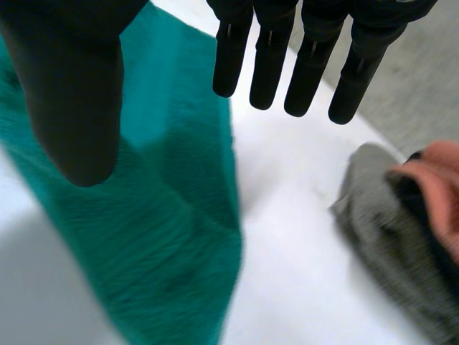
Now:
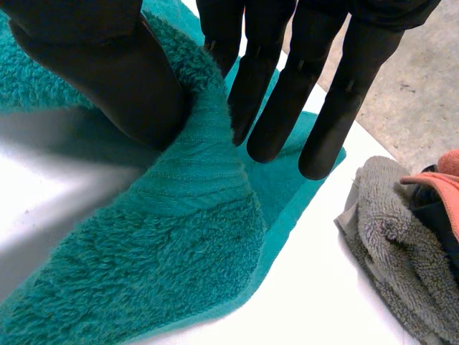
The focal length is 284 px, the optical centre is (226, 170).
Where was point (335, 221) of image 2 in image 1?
[329, 208]
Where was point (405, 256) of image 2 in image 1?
[392, 241]
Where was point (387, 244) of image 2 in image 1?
[377, 230]
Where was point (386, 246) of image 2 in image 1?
[376, 232]
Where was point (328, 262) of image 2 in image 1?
[325, 247]
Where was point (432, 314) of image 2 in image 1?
[415, 287]
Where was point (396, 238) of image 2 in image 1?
[384, 226]
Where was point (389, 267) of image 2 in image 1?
[379, 250]
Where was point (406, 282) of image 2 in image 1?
[393, 261]
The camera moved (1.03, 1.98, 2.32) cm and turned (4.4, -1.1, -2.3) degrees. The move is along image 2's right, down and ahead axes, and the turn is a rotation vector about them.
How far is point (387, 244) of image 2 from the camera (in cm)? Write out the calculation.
Same point in image 1: (377, 230)
Lens distortion: small
With the camera's turn undone = (377, 230) rotated by (-4.4, 1.1, 2.3) degrees = (384, 260)
Disparity in y = 260 − 244 = 16 px
Pixels from centre = 260 − 170 = 90 px
Depth = (focal length × move down − pixels from centre × move ahead) / disparity = (284 × 1.98 − 90 × 2.32) / 16 = (562.32 − 208.8) / 16 = 353.52 / 16 = 22.1 cm
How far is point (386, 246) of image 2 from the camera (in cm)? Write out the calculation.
Same point in image 1: (376, 232)
Lens distortion: small
With the camera's turn undone = (376, 232) rotated by (-4.4, 1.1, 2.3) degrees = (383, 262)
Disparity in y = 262 − 246 = 16 px
Pixels from centre = 262 − 170 = 92 px
Depth = (focal length × move down − pixels from centre × move ahead) / disparity = (284 × 1.98 − 92 × 2.32) / 16 = (562.32 − 213.44) / 16 = 348.88 / 16 = 21.8 cm
